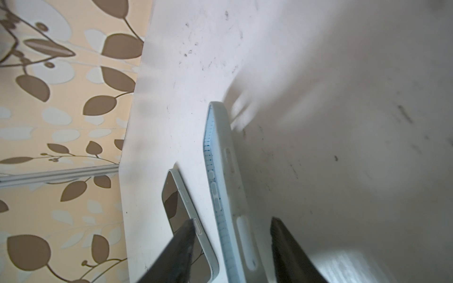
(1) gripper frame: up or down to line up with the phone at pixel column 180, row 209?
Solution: down
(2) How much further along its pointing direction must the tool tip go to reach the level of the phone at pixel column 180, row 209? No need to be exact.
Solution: roughly 10 centimetres
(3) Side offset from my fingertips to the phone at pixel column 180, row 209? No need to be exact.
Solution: left: 7 centimetres
